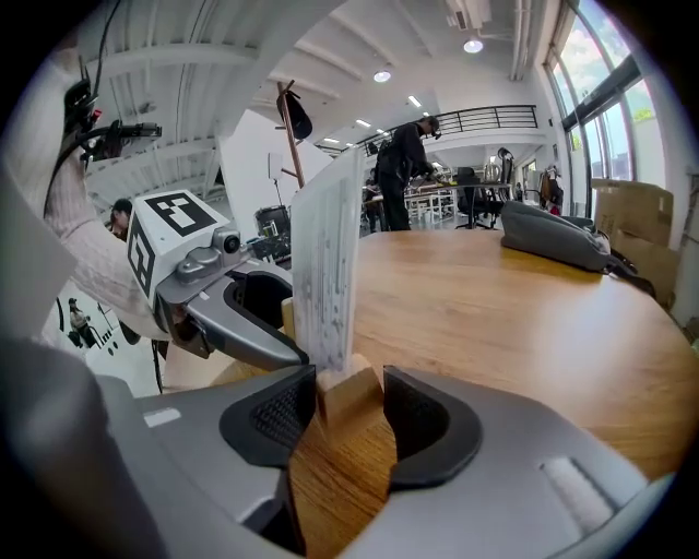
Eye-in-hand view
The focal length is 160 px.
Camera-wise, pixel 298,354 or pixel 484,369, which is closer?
pixel 298,354
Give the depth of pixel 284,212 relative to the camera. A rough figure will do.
about 263 cm
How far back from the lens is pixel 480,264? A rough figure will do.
about 31 cm
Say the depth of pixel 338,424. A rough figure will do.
about 10 cm
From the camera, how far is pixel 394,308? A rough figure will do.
about 25 cm
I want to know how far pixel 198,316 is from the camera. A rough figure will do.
about 9 cm
